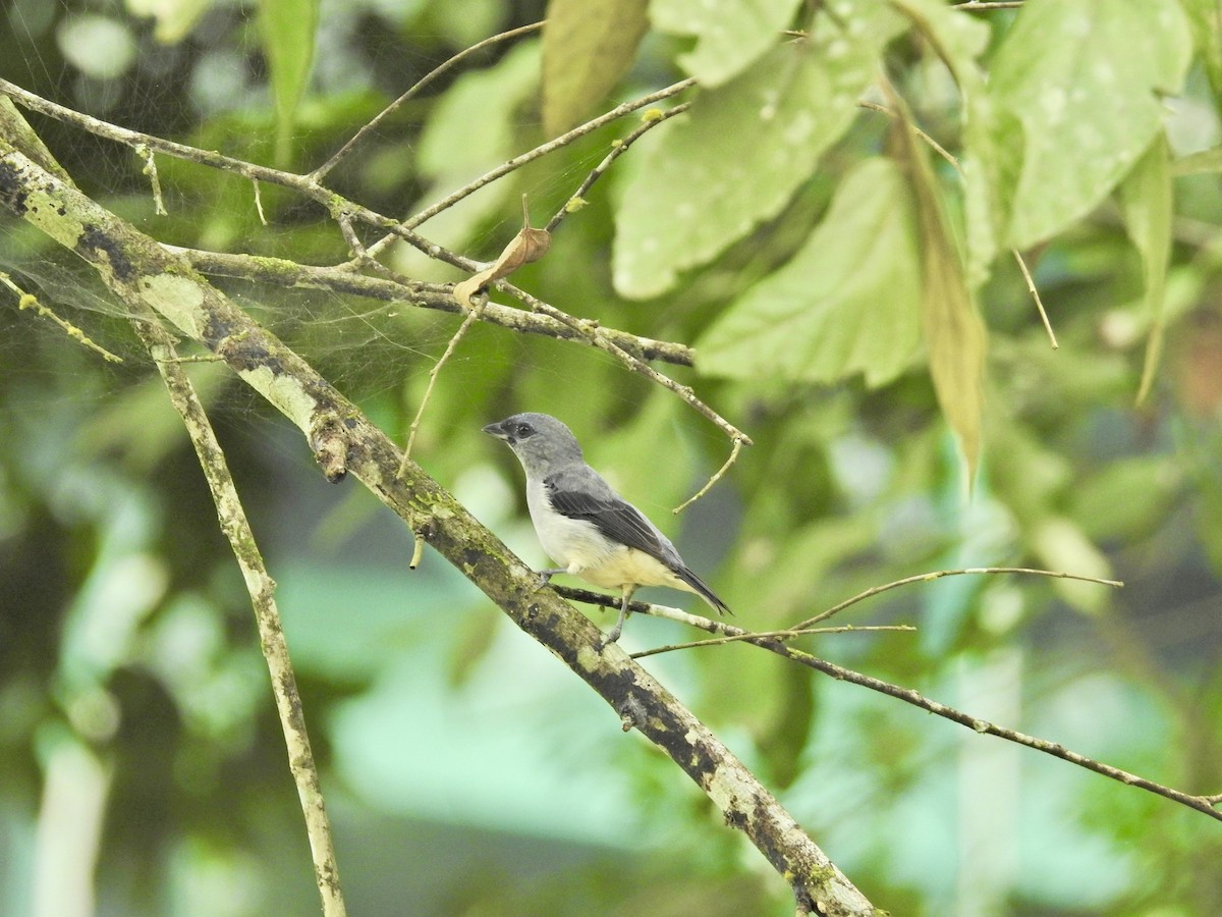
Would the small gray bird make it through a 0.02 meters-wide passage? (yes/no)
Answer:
No
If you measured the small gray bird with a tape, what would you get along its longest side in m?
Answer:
About 0.114 meters.
